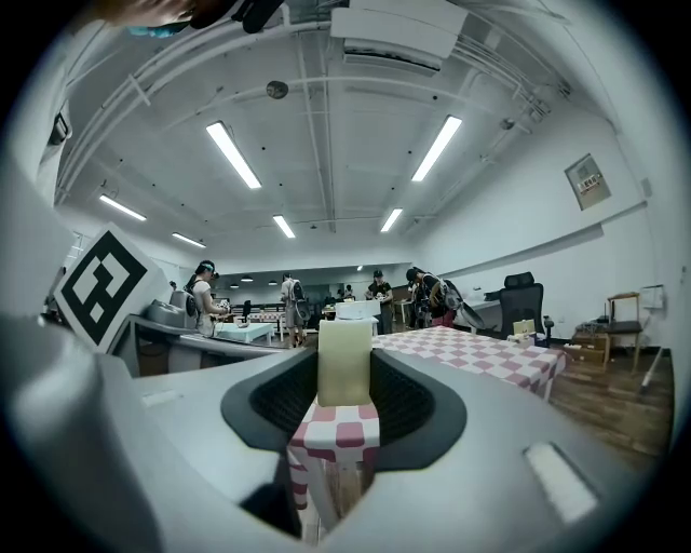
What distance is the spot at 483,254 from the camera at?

roughly 2.69 m

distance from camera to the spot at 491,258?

roughly 2.48 m

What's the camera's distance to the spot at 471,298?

roughly 2.47 m

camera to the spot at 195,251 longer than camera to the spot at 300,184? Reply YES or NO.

YES

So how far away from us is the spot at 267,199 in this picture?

roughly 3.69 m

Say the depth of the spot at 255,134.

roughly 2.00 m

